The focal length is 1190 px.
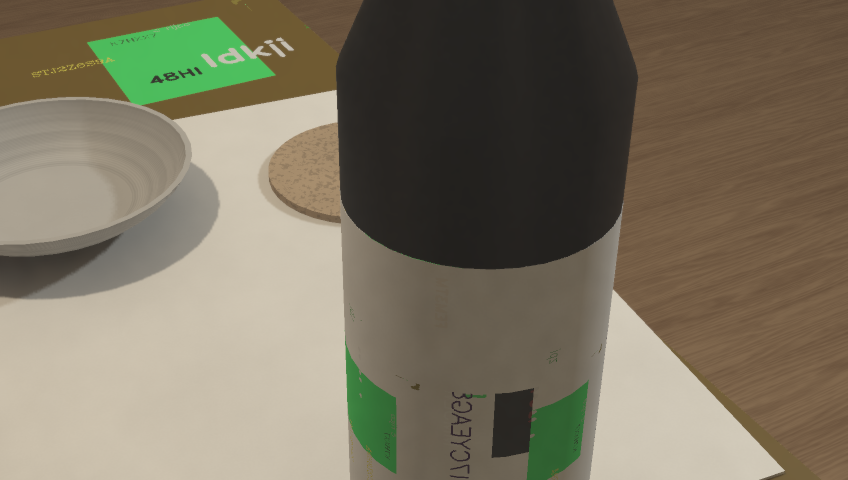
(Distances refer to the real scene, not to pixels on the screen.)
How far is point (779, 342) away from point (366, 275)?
4.548 feet

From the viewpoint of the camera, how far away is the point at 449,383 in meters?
0.310

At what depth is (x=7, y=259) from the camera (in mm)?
551

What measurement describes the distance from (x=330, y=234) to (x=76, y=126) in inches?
6.22

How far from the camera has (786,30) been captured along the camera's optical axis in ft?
8.029

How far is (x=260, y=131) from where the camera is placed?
655mm

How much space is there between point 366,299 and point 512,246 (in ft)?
0.156

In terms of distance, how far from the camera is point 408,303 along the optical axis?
0.301 metres

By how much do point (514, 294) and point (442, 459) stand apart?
0.059 meters

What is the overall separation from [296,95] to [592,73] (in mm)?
437

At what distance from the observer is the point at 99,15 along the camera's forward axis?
2478 millimetres

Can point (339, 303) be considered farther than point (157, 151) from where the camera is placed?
No

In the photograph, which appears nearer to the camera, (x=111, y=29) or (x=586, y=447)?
(x=586, y=447)

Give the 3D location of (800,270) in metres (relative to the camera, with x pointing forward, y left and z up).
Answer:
(1.737, -0.551, -0.045)

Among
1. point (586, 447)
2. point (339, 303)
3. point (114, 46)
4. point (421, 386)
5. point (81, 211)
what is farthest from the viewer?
point (114, 46)

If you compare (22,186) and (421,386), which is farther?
(22,186)

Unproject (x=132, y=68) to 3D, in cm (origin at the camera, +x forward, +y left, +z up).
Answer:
(72.2, 17.7, 10.4)

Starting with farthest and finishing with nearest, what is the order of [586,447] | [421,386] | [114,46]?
[114,46]
[586,447]
[421,386]

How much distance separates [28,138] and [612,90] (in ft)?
1.382

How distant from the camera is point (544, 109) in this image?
0.883 feet

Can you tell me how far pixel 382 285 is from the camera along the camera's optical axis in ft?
0.997

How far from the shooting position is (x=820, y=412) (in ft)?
4.864

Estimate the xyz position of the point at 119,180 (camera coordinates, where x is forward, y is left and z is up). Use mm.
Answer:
(602, 154, 30)
